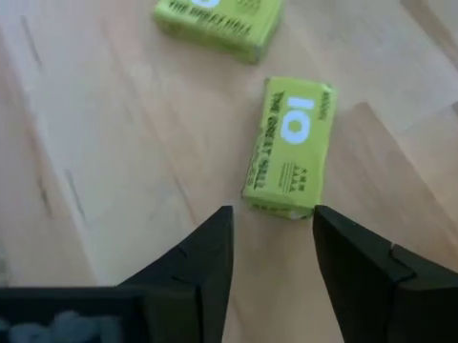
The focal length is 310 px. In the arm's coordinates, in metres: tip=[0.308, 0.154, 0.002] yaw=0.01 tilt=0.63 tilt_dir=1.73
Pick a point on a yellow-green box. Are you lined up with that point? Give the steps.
Yellow-green box: pixel (291, 143)
Where the gripper would land if lowered vertically: (282, 226)
Error right in the picture ≈ 0.004 m
Error up in the picture ≈ 0.029 m
Picture right, in the arm's axes = (cos(yaw), sin(yaw)) = (cos(0.01), sin(0.01)) = (1.000, 0.010)
Picture up, in the arm's axes = (-sin(yaw), cos(yaw)) = (-0.010, 1.000)
Move = error right * picture right + error up * picture up = 0.004 * (1.000, 0.010) + 0.029 * (-0.010, 1.000) = (0.004, 0.029) m
Goal = tip + move = (0.308, 0.154) + (0.004, 0.029) = (0.312, 0.183) m
Distance to move = sqrt(0.004^2 + 0.029^2) = 0.029 m
Lined up (within 0.02 m)? 0.029 >= 0.02, so no
